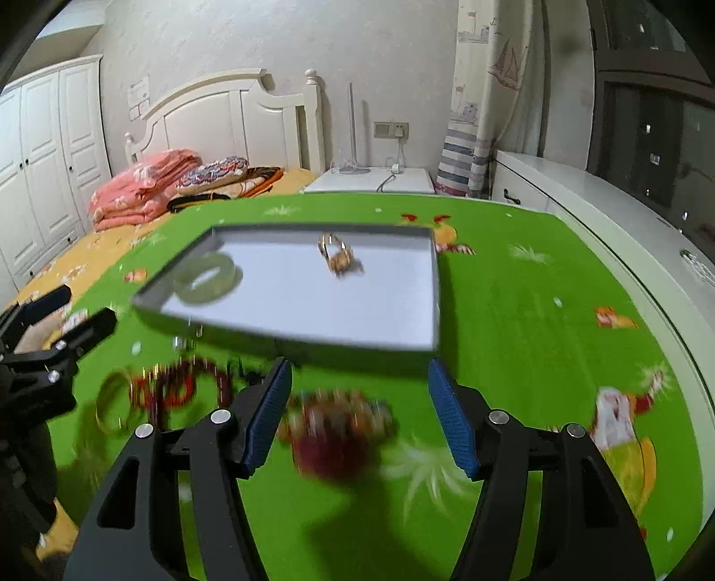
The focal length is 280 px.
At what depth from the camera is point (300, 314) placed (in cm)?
23.2

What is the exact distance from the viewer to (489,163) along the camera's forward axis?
77.4 cm

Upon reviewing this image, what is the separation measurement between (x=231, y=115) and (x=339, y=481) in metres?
1.668

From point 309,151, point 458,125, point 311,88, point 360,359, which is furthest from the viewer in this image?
point 309,151

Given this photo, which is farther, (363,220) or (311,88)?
(311,88)

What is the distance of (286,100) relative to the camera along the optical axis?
110.8 centimetres

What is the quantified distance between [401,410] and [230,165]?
1.253 m

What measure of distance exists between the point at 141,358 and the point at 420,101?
141.8 cm

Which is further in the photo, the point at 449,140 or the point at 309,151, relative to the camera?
the point at 309,151

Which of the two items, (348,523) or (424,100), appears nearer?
(348,523)

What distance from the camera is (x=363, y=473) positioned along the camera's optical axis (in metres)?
0.131

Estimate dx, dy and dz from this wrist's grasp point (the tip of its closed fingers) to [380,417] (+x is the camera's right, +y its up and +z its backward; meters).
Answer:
(0.011, -0.036, -0.024)

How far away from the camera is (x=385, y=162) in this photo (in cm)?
129.7

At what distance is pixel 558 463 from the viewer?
0.053 m

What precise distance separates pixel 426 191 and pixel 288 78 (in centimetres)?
95.5

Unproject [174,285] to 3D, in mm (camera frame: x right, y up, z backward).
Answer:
(-200, 11, -250)

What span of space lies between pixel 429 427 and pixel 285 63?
158.7cm

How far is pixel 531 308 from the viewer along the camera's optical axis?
0.735ft

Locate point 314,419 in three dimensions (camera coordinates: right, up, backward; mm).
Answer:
(-23, -64, -132)

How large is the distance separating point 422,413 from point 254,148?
157.1 centimetres

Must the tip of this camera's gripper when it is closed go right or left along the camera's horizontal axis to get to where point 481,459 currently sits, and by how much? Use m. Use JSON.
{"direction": "right", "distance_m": 0.032}

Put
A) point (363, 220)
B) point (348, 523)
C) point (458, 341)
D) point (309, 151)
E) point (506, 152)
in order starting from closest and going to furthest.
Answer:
1. point (348, 523)
2. point (458, 341)
3. point (363, 220)
4. point (506, 152)
5. point (309, 151)

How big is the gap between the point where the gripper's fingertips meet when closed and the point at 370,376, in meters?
0.057

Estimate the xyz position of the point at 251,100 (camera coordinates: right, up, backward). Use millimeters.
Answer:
(-571, 1034, -1115)

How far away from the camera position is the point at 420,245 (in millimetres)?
294

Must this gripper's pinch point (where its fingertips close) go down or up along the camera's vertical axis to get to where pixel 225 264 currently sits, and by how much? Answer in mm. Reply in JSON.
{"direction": "up", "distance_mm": 70}

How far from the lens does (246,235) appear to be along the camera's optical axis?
1.092ft
